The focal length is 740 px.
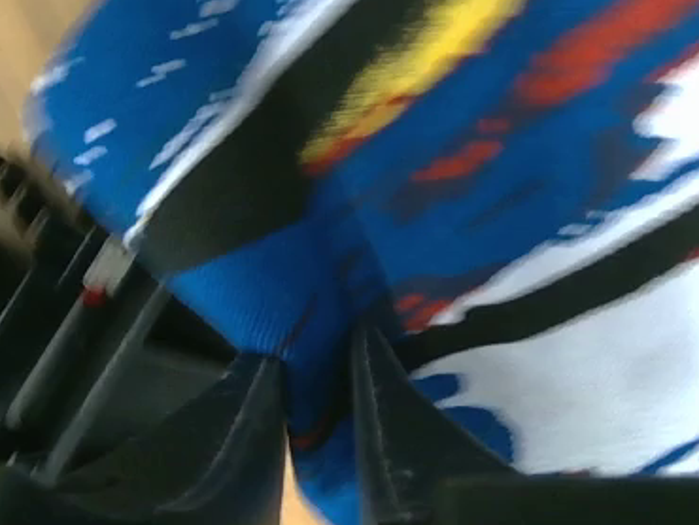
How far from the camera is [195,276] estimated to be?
13.8 centimetres

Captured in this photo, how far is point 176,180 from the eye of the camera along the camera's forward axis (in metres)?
0.14

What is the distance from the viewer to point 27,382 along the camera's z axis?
13.8 cm

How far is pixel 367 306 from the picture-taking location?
6.22 inches

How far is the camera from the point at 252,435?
0.302ft

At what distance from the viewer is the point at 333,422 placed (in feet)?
0.48

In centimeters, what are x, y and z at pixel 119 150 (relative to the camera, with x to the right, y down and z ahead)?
(-4.4, -2.2, 14.1)

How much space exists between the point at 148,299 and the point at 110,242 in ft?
0.04

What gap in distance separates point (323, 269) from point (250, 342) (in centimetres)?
2.6

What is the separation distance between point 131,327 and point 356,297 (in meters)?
0.05

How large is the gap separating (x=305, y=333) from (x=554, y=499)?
109 mm

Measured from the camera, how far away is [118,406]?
0.16 metres

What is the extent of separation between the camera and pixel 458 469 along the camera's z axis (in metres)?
0.08

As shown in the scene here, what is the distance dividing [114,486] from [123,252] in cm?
7.8

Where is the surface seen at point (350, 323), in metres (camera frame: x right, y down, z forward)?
(0.000, 0.013, 0.153)

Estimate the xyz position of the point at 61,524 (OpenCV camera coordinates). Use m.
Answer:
(-0.016, 0.014, 0.041)

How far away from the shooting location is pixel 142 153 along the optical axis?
0.462 ft

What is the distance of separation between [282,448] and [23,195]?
77 mm
